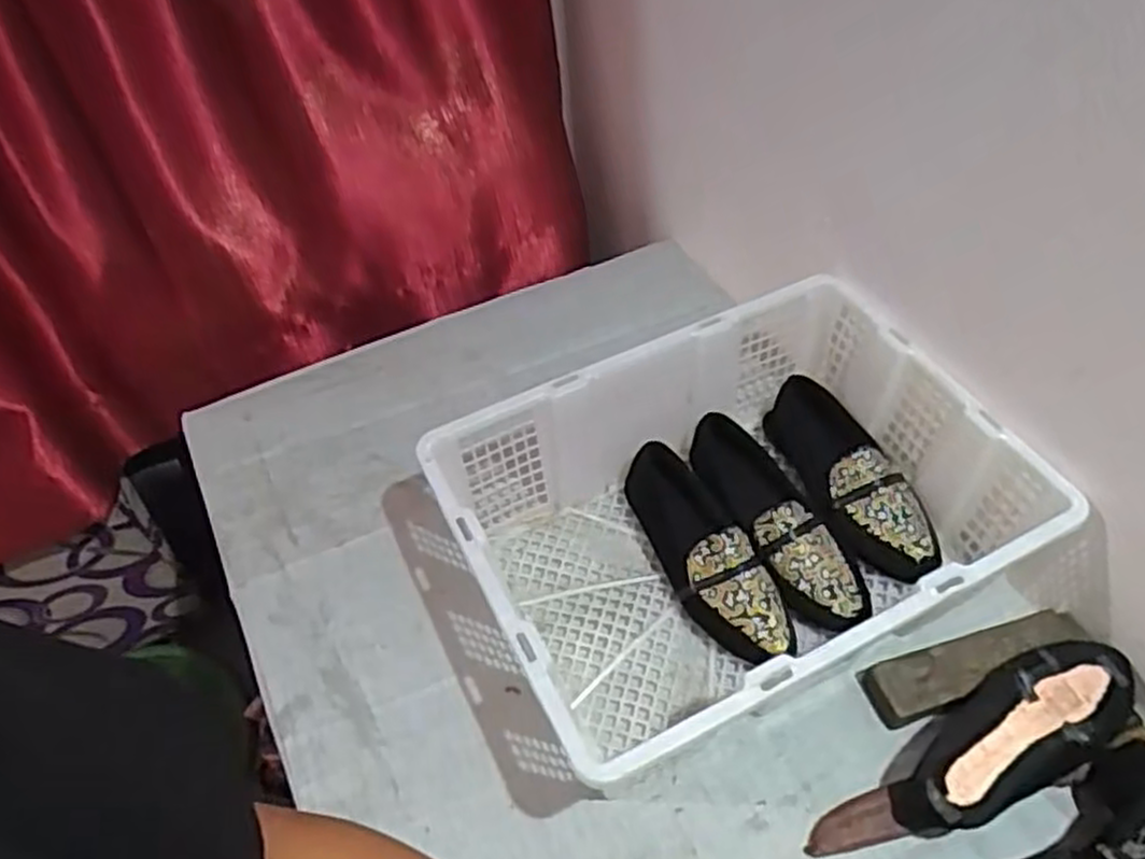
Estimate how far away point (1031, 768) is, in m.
0.662
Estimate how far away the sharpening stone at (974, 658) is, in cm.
74.4
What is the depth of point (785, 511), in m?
0.798
